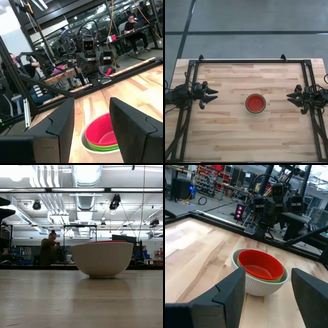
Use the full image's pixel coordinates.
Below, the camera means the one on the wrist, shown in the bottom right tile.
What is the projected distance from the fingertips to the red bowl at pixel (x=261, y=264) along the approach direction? Roughly 29.8 centimetres ahead of the tips.
